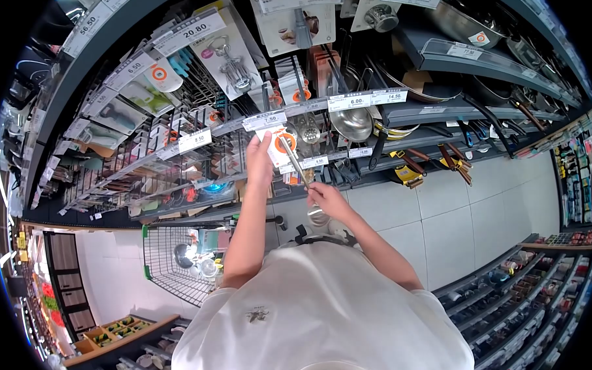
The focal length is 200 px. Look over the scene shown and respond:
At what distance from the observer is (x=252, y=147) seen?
0.483 m

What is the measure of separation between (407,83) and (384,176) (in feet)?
3.174

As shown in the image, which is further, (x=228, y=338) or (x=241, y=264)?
(x=241, y=264)

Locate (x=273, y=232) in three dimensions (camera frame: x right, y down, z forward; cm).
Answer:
(-18.1, 38.1, 158.9)

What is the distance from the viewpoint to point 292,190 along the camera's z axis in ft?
4.827

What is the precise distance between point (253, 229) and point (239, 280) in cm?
12.4

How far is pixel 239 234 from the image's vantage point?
448mm

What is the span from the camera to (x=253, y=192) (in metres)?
0.463

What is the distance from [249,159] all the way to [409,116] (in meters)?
0.478

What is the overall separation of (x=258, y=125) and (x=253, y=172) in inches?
4.38

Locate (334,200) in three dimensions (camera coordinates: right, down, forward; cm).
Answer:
(9.5, 3.7, 49.1)

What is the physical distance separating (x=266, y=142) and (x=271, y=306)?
1.187ft

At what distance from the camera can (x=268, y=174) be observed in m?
0.491

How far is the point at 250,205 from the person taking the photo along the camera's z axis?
1.501 feet

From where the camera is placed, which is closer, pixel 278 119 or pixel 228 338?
pixel 228 338

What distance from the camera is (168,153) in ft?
1.544

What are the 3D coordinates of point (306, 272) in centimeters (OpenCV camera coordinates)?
(1.8, 16.2, 34.8)

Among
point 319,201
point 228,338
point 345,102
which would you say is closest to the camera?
point 228,338

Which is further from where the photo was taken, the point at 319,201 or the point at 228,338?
the point at 319,201

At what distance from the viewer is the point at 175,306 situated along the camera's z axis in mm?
1718

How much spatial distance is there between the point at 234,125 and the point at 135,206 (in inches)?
64.85

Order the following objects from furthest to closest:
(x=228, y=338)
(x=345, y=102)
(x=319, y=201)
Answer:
(x=319, y=201), (x=345, y=102), (x=228, y=338)

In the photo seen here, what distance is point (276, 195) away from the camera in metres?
1.490
